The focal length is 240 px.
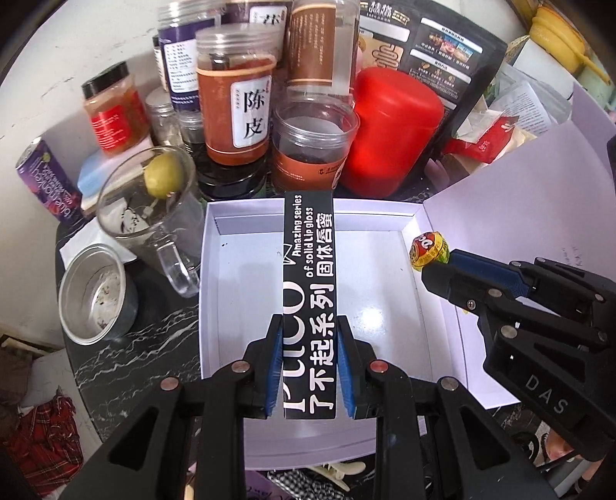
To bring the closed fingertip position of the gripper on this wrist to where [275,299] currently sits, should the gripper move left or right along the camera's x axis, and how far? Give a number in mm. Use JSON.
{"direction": "left", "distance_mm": 30}

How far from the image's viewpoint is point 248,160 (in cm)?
18.9

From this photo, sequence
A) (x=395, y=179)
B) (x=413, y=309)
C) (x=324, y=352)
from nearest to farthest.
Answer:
(x=324, y=352), (x=413, y=309), (x=395, y=179)

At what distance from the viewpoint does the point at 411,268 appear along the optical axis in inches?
10.30

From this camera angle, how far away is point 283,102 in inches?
6.74

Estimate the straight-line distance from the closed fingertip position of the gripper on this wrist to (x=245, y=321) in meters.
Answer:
0.102

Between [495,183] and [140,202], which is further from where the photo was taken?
[140,202]

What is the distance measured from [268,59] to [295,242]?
5.20 inches

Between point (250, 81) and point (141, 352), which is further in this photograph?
point (141, 352)

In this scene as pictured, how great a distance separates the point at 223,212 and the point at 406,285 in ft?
0.687

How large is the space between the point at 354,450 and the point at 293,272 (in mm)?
156

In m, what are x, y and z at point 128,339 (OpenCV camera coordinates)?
(-0.187, 0.083, 0.186)

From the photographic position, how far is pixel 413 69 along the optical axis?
205mm

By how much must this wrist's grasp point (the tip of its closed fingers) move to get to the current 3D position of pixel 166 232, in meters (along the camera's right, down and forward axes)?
(-0.094, -0.054, 0.007)

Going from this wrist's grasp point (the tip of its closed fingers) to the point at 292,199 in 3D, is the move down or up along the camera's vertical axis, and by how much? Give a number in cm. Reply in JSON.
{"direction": "up", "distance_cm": 6.5}

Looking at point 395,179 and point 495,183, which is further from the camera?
point 395,179

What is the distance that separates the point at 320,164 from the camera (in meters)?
0.213

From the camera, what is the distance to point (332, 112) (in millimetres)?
180

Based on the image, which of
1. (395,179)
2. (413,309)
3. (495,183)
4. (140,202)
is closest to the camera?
(495,183)

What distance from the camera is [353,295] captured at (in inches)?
9.40

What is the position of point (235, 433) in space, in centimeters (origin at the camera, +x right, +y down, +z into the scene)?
(-1.9, 4.6, 4.8)

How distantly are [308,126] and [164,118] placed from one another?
0.175m

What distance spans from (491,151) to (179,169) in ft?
1.320

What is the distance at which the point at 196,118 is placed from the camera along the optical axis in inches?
6.97

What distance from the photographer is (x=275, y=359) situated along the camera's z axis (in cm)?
9.0

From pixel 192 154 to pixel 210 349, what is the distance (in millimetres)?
191

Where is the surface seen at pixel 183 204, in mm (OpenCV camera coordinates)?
(-84, -38, 141)
